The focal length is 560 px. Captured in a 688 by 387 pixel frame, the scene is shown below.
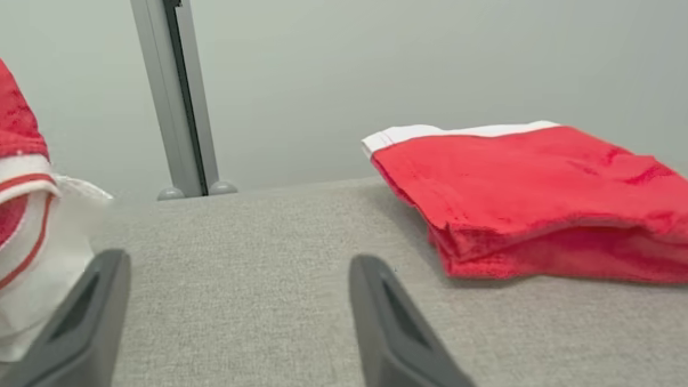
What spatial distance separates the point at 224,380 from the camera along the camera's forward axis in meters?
0.236

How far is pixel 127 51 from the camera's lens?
0.630m

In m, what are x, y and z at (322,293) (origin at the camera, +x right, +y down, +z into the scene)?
(-0.012, 0.053, 0.293)

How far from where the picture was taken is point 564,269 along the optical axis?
11.75 inches

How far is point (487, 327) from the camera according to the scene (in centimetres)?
26.8

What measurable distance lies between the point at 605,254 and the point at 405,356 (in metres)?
0.240

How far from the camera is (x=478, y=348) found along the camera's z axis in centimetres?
25.6

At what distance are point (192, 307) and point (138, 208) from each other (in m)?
0.165

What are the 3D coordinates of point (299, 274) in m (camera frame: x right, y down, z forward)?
(-0.025, 0.045, 0.310)

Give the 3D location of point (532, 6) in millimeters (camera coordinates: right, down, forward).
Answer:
(201, -203, 666)

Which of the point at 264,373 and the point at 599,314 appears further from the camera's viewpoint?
the point at 599,314

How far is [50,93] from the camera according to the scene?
25.08 inches

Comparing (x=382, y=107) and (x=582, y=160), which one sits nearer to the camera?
(x=582, y=160)

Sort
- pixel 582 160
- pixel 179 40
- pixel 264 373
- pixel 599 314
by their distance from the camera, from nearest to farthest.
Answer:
pixel 264 373 → pixel 599 314 → pixel 582 160 → pixel 179 40

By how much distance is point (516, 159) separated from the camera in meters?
0.354

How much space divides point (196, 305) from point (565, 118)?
1.897ft

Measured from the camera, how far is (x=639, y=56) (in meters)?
0.705

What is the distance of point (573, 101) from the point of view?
28.41 inches

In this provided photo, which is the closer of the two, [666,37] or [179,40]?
[179,40]

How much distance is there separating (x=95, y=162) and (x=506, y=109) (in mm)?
513

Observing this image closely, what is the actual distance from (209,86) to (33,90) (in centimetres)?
21.5

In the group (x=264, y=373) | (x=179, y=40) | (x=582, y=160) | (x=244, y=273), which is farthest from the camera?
(x=179, y=40)

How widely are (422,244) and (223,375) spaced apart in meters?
0.147
